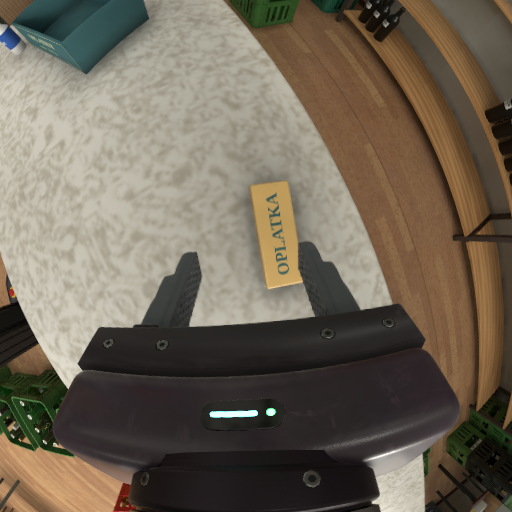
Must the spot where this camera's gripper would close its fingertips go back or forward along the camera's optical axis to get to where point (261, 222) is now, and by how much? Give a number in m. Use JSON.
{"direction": "forward", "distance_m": 0.108}

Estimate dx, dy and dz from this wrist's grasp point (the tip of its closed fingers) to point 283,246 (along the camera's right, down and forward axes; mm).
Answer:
(36, -13, 113)

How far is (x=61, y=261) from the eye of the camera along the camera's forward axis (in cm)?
26.2

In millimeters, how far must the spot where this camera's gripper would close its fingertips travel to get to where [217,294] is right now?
141

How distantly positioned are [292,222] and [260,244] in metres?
0.044

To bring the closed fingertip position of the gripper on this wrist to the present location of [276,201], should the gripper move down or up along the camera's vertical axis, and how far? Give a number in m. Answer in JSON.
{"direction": "up", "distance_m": 0.064}

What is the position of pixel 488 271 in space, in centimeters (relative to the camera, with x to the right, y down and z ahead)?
(155.6, 10.4, 113.8)

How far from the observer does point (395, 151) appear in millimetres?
1127

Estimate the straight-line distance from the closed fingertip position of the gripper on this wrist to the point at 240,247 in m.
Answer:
0.128

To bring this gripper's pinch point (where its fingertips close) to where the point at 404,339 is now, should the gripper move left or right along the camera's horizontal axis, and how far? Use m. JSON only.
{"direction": "right", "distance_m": 0.049}

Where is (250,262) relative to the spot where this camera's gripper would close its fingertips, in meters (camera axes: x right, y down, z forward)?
(-0.002, 0.005, 0.129)

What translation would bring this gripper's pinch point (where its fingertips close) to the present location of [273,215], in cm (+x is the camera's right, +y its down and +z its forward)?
(2.4, -4.8, 10.9)

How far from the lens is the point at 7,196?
0.787ft

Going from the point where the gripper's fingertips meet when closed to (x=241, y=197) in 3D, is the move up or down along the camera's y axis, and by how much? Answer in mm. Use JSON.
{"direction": "up", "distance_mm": 72}

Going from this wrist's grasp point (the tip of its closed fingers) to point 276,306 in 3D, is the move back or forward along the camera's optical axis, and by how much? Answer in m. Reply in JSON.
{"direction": "forward", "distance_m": 0.137}

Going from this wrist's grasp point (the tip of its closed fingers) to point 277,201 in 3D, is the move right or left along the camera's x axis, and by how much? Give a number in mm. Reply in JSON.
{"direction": "right", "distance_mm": 29}

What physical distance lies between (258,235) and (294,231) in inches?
1.62

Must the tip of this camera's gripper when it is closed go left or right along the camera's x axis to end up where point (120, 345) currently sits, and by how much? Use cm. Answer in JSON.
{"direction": "left", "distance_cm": 3.9}

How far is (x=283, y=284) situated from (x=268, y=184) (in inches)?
4.50

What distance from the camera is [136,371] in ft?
0.198
